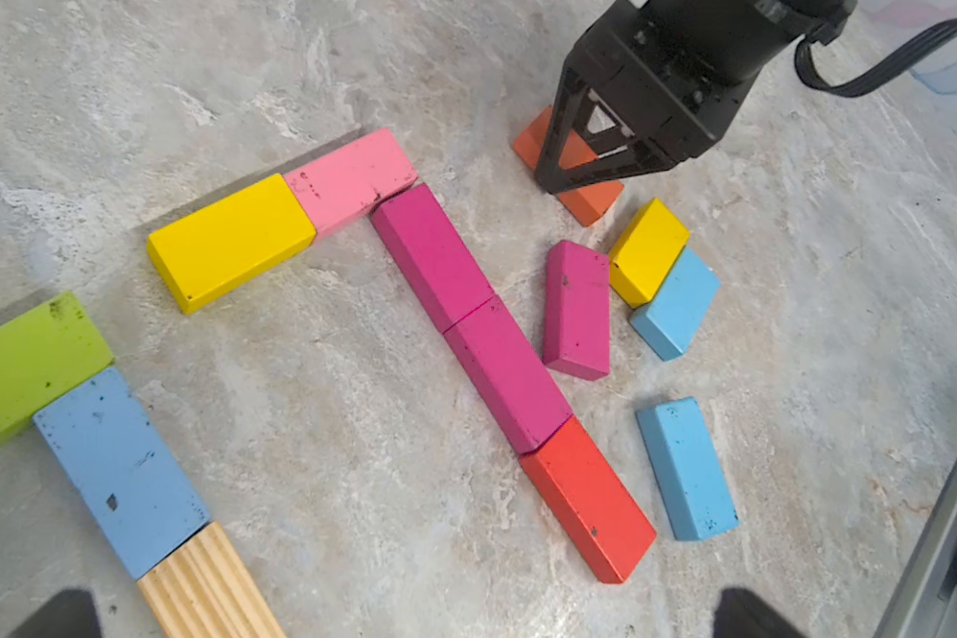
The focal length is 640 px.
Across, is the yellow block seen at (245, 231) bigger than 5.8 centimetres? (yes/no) no
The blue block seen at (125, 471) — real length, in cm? 5.8
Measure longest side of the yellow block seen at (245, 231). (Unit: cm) 5.8
